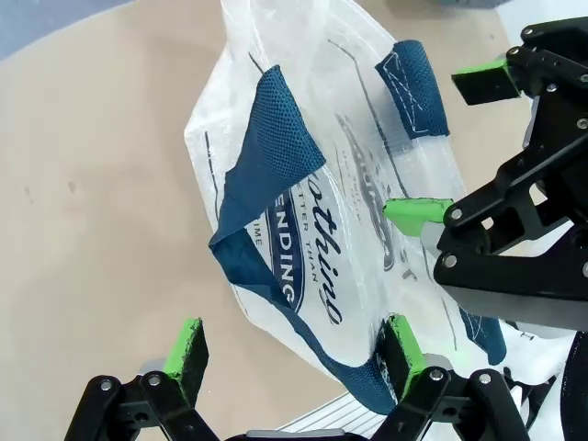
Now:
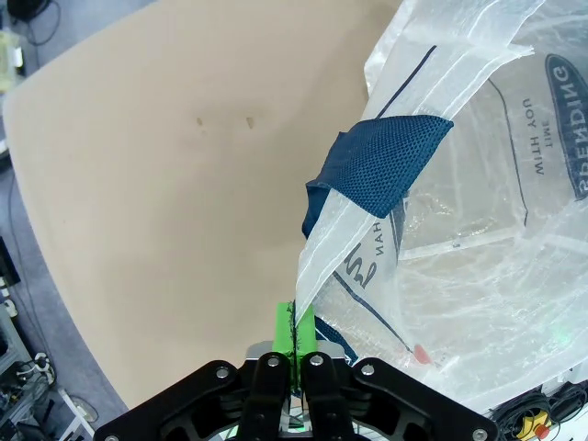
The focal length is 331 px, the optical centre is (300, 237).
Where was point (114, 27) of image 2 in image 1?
out of view
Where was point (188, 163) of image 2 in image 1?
[23, 247]
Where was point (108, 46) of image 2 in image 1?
out of view
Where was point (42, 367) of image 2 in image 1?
out of view
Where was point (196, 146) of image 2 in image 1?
[28, 228]
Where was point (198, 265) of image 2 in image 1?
[50, 350]
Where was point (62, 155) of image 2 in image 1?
out of view
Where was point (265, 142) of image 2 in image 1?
[89, 217]
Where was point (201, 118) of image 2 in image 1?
[30, 199]
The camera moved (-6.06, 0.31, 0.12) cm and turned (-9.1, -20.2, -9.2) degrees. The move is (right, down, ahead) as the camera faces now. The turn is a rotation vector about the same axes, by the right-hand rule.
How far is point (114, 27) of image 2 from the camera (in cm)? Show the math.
In image 1: out of view, so can't triangulate
Estimated depth ≈ 31.1 cm
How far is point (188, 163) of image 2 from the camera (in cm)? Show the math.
In image 1: (23, 247)
Lens distortion: too large to triangulate
Estimated depth ≈ 36.9 cm
